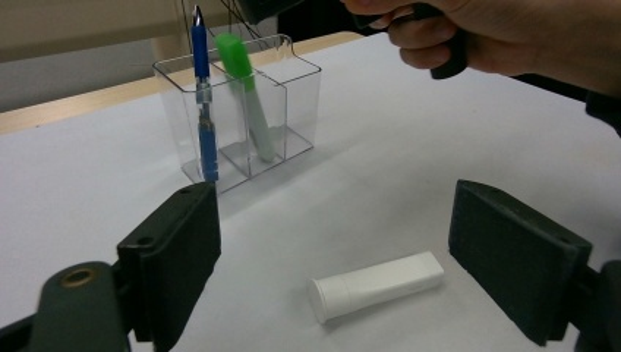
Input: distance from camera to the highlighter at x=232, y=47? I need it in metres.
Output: 0.225m from the camera.
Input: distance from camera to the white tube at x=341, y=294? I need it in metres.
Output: 0.194m from the camera.
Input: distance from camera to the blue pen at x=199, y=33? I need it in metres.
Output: 0.247m from the camera.
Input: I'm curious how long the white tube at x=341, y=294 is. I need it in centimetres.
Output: Roughly 8.9cm at its longest.
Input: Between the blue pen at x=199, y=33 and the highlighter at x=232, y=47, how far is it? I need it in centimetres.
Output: That's roughly 4.3cm.
